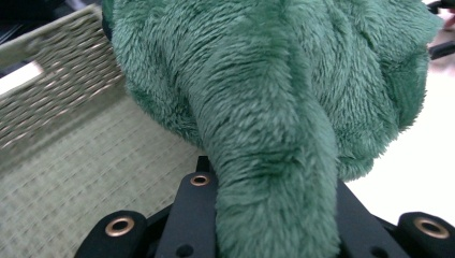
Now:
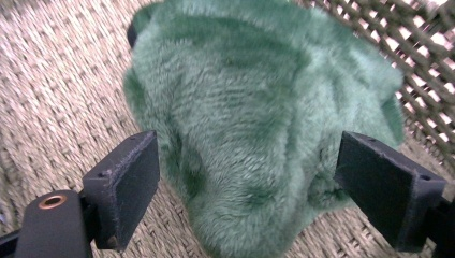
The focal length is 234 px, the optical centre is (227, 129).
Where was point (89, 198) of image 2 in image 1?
on the gripper
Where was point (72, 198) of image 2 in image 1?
on the gripper
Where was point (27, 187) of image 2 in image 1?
out of view
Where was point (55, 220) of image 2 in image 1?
on the gripper
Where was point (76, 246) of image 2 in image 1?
on the gripper
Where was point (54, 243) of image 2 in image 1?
on the gripper
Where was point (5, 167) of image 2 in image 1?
out of view
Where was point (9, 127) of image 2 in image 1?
out of view
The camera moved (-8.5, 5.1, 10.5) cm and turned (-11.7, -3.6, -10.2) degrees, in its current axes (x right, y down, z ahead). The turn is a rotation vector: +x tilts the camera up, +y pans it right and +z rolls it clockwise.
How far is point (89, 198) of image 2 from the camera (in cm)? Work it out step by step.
Match in image 1: it moves with the camera, so can't triangulate
Estimated depth ≈ 6.3 cm
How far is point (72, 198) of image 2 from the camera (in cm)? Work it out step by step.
Match in image 1: it moves with the camera, so can't triangulate
Estimated depth ≈ 6.1 cm
